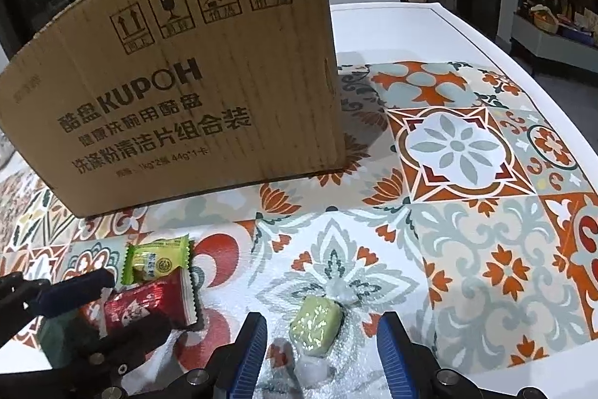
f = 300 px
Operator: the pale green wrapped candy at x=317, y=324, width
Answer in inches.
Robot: Looks like 0.9 in.
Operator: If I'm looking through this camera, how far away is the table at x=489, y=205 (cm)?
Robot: The table at x=489, y=205 sits about 16.3 cm away.
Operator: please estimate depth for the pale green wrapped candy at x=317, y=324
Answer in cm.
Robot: I'd estimate 13.2 cm.
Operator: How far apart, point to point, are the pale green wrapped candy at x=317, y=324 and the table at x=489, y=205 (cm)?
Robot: About 12.3 cm apart.
